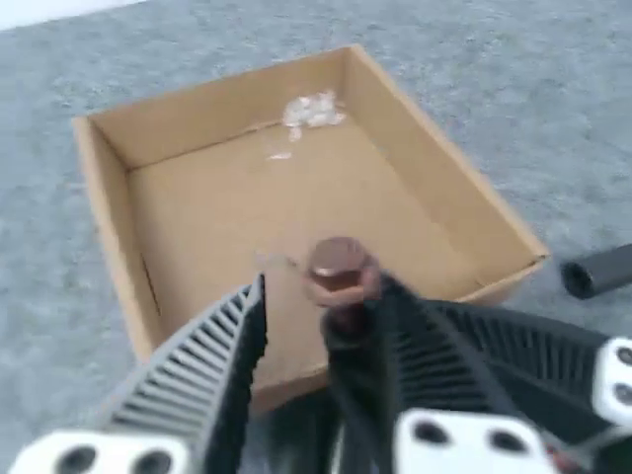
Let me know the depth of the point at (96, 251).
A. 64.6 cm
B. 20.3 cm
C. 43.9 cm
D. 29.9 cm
B
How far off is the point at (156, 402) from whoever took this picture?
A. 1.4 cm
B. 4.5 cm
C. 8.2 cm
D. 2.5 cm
C
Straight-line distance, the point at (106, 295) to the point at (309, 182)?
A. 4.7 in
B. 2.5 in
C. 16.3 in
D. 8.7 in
A
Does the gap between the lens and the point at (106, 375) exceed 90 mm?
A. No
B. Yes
B
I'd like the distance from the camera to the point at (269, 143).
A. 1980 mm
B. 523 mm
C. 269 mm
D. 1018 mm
C
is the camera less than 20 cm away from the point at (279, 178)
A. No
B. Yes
A
